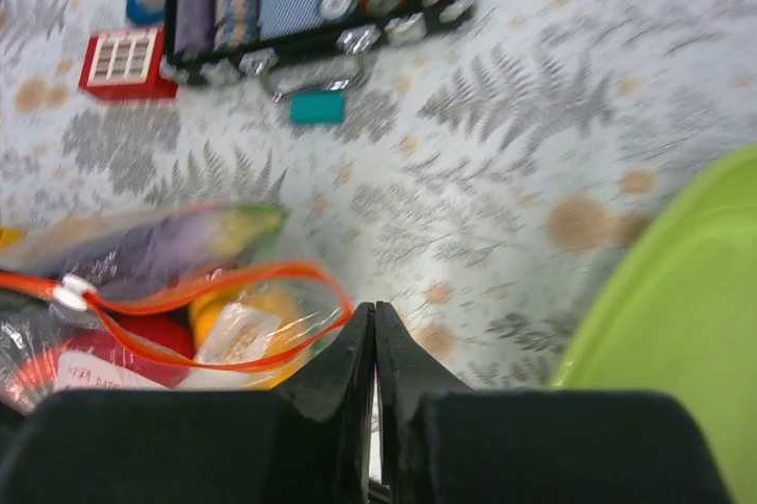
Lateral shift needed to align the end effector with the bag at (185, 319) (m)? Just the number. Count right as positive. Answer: -0.092
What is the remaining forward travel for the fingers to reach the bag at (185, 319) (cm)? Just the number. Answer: 3.5
